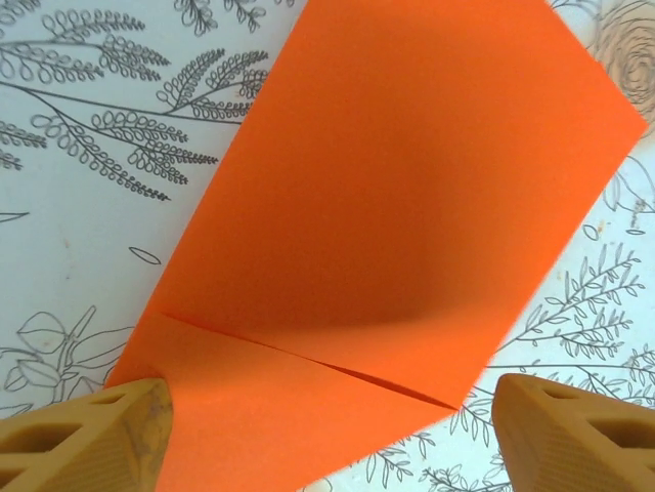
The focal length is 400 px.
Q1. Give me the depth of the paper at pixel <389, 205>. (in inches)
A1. 4.0 in.

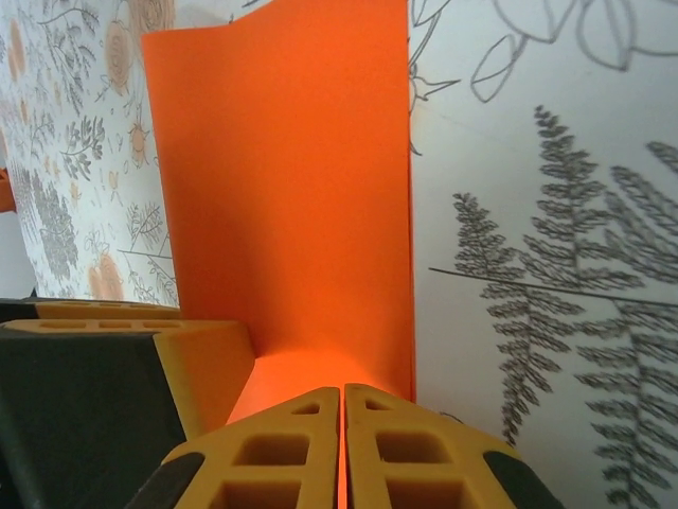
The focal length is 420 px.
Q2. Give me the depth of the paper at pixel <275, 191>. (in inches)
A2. 4.5 in.

